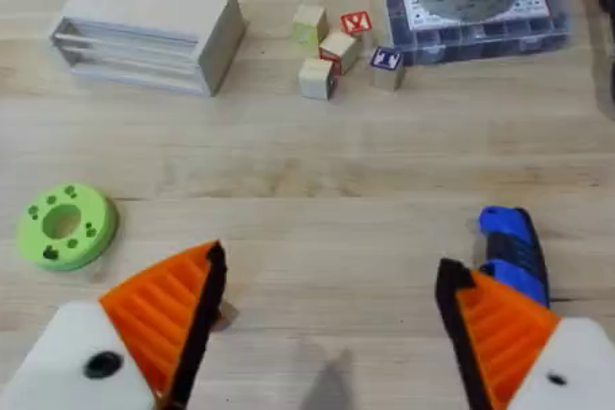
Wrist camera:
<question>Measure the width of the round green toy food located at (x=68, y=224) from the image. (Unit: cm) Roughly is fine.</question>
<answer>~9 cm</answer>
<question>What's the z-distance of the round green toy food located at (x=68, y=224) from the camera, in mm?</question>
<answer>~486 mm</answer>
